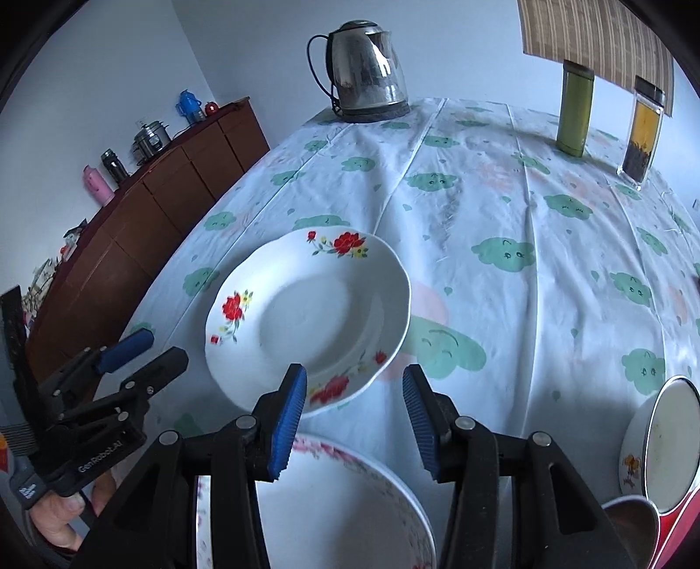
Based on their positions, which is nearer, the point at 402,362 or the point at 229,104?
the point at 402,362

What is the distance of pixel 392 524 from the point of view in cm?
12.1

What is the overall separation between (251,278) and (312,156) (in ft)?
0.985

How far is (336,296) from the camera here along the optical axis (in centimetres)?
23.6

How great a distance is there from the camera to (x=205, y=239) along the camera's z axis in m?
0.356

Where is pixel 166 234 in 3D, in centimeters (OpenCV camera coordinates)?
(-132.7, -47.4, 154.1)

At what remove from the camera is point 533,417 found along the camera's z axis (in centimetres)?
14.5

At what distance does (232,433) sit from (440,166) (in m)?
0.385

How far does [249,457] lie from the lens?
64mm

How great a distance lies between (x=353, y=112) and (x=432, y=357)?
1.800 feet

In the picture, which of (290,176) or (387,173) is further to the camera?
(290,176)

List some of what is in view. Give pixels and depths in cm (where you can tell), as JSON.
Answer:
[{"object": "blue jug", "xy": [188, 103], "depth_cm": 151.4}, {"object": "white enamel bowl", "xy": [656, 442]}, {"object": "brown wooden sideboard", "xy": [144, 210], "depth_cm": 131.9}, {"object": "green cylindrical flask", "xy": [575, 109]}, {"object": "steel pot", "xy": [151, 136], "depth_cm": 119.9}]

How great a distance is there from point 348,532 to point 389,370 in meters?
0.122

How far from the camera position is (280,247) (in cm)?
25.7

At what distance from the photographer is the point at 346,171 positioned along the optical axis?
0.367m

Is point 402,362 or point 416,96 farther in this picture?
point 416,96

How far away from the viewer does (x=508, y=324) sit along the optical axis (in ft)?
0.620

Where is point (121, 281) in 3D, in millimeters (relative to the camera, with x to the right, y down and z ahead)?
(-1526, -133, 1282)
